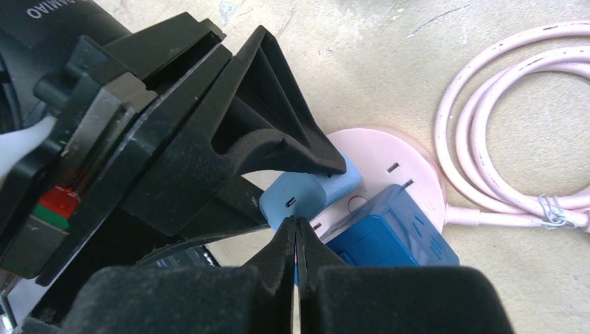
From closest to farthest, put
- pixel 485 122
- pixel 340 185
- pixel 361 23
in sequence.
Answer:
1. pixel 340 185
2. pixel 485 122
3. pixel 361 23

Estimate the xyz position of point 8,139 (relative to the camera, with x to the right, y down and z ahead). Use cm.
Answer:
(-6.0, -0.7, 6.1)

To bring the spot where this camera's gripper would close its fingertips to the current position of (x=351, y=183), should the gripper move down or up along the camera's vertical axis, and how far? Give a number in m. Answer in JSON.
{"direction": "up", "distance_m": 0.020}

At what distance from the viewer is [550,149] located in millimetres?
167

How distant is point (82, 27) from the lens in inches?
3.20

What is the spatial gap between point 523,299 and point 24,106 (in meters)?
0.25

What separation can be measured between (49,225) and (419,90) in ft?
0.63

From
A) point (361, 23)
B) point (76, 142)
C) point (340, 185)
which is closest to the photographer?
point (76, 142)

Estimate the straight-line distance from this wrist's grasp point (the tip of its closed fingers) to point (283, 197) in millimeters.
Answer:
15

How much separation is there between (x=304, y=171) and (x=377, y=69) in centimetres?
11.2

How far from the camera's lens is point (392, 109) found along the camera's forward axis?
0.659 ft

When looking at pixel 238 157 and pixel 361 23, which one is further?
pixel 361 23

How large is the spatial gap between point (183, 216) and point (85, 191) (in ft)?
0.07

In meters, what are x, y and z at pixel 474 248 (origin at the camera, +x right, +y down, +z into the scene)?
(0.113, 0.050, 0.194)

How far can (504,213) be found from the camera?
0.601ft

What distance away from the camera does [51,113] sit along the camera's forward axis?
6.3 centimetres

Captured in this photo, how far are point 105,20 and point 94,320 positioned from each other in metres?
0.09

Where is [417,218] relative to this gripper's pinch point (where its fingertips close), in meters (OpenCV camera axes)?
(0.064, -0.001, 0.013)

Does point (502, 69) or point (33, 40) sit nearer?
point (33, 40)

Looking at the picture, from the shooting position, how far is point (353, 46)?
0.20m

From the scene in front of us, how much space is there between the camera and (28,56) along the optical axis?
0.07 metres

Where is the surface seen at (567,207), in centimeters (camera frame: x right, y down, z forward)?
(15.1, 2.0, 16.9)

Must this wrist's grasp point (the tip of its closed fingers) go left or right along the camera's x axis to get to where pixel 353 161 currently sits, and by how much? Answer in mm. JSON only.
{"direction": "right", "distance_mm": 38}

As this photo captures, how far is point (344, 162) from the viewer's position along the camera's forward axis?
161 mm

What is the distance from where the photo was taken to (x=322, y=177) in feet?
0.49

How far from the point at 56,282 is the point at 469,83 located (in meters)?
0.21

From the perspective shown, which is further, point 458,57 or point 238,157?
point 458,57
